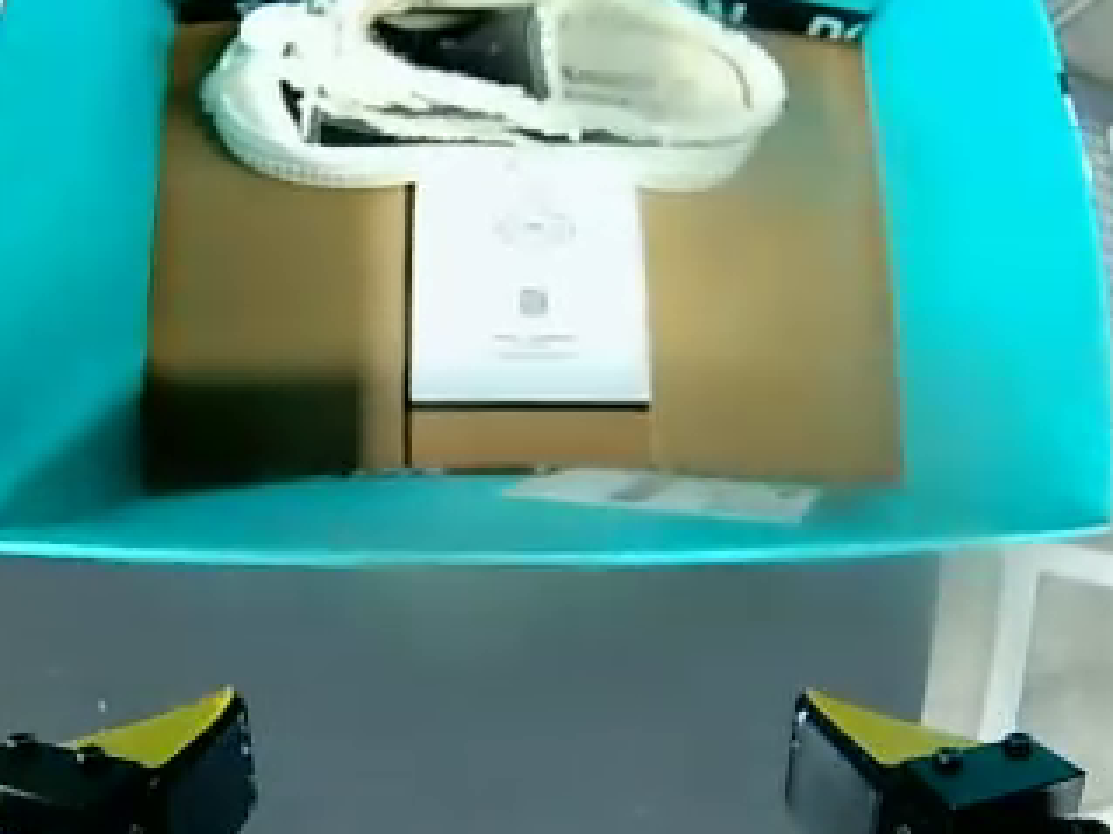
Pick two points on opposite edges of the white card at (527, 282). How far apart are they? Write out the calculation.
True span ≈ 10.9 cm
Opposite edges: (413, 282), (640, 282)
Span in the image = 640 - 413 = 227 px
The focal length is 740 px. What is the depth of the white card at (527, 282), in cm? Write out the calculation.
Depth = focal length · true span / span in the image = 740 · 10.9 / 227 = 35.5 cm
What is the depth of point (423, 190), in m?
0.344
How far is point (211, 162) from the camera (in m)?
0.339
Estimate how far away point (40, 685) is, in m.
0.347
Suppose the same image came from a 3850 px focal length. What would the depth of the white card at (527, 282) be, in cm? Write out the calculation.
Depth = focal length · true span / span in the image = 3850 · 10.9 / 227 = 184.9 cm
